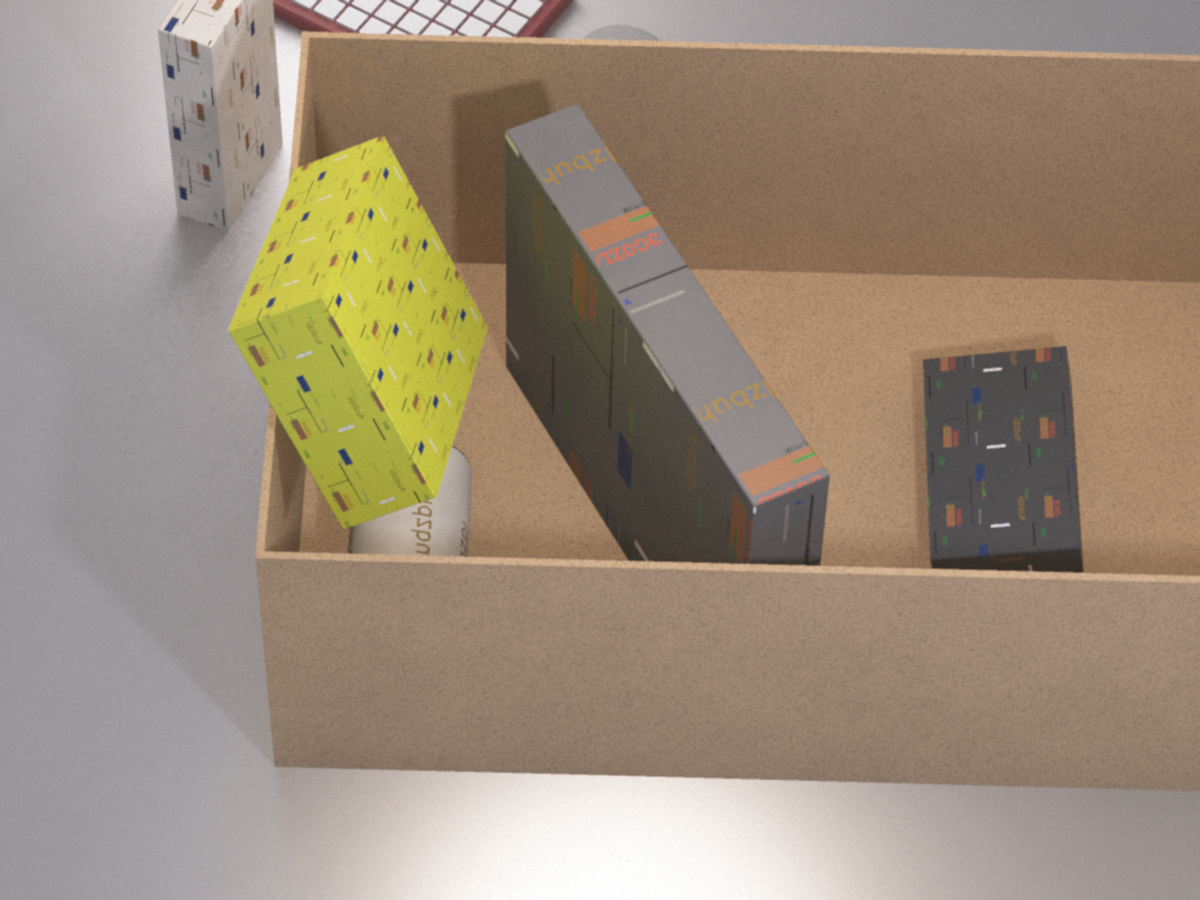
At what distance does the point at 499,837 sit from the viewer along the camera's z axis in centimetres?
236.6

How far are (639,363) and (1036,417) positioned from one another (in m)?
0.311

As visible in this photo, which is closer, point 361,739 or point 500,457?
point 361,739

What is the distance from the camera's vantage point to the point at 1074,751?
7.745ft

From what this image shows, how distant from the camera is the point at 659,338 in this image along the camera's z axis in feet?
7.524

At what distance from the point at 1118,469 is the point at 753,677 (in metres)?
0.356

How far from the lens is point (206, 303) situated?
260.7 cm

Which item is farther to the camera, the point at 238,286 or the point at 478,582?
the point at 238,286

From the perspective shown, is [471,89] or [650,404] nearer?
[650,404]

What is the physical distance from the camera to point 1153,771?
93.58 inches

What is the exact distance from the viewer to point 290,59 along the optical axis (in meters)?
2.737

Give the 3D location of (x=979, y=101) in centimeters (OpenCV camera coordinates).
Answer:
(23.9, -21.9, 248.8)

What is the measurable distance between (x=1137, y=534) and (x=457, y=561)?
1.669 ft

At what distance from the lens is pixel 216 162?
8.492 feet

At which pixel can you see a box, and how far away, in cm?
(361, 333), 223.5 cm

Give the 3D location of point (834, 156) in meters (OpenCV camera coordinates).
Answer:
(0.150, -0.188, 2.533)

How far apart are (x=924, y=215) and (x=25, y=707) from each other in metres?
0.663

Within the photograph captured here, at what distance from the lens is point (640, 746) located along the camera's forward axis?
236.6 centimetres
